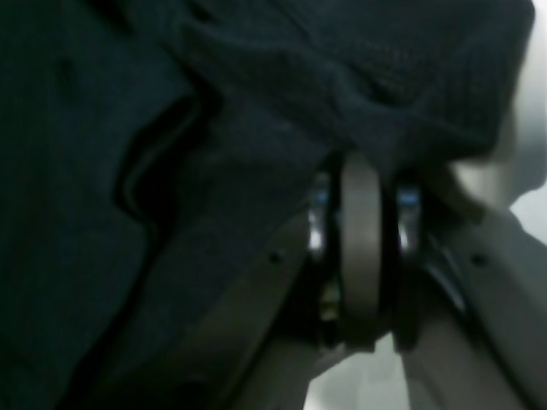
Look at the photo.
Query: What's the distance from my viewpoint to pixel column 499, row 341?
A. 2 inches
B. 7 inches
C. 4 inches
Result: A. 2 inches
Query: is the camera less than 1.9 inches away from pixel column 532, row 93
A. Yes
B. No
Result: B. No
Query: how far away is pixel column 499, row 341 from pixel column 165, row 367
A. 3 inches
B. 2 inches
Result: B. 2 inches
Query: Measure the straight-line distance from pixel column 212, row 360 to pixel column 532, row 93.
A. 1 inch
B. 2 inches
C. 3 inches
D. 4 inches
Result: D. 4 inches
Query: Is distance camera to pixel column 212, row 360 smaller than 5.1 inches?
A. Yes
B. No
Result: A. Yes
